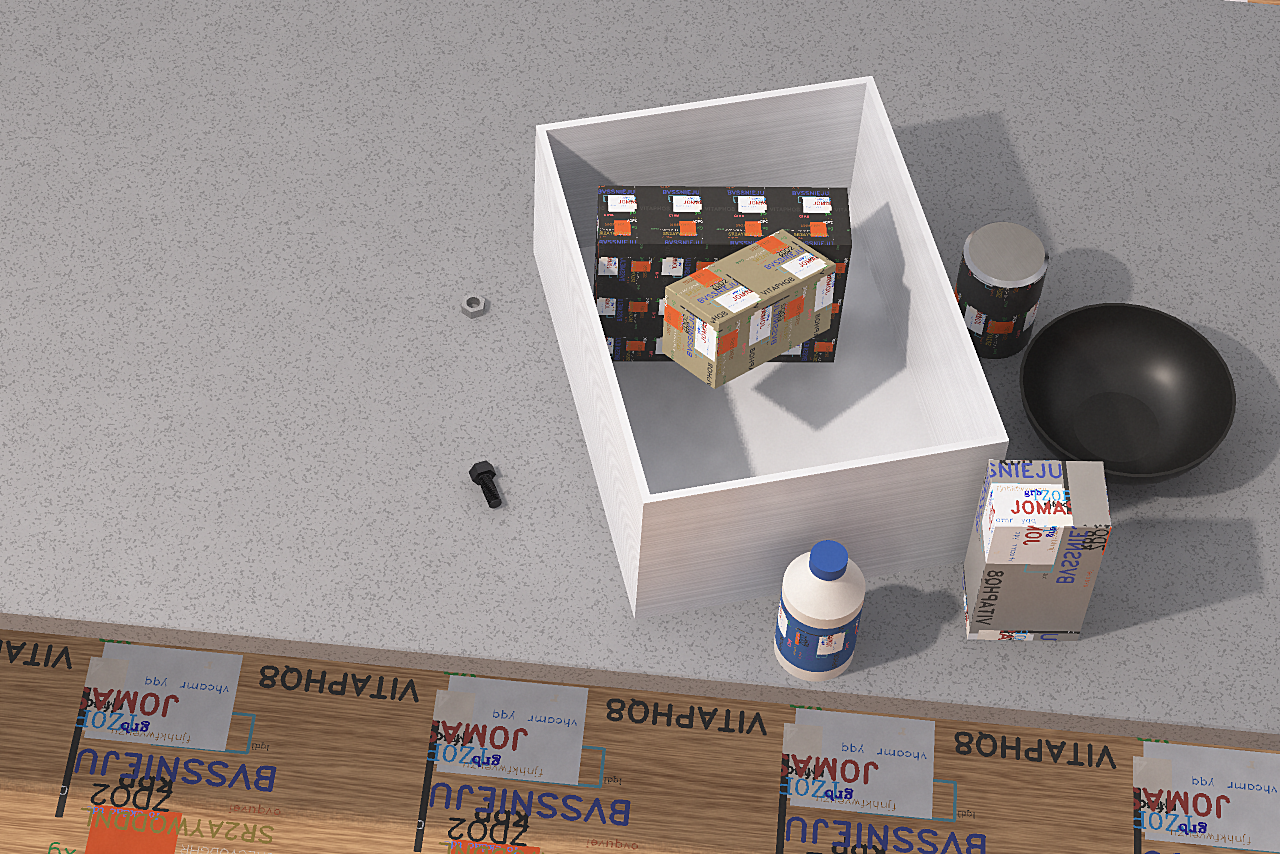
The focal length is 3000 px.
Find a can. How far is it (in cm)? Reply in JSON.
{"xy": [1001, 287], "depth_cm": 256.6}
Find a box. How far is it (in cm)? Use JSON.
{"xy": [1035, 549], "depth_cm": 237.1}
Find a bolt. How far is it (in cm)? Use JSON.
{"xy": [486, 482], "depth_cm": 253.5}
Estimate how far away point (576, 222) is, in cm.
267.3
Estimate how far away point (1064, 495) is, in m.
2.363
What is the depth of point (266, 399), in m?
2.594
